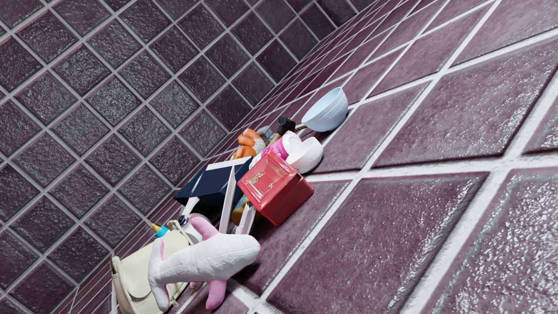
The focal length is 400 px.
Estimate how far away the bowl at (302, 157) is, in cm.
103.2
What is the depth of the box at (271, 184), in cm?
92.5
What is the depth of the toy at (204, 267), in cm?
84.9
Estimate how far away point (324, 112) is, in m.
1.128
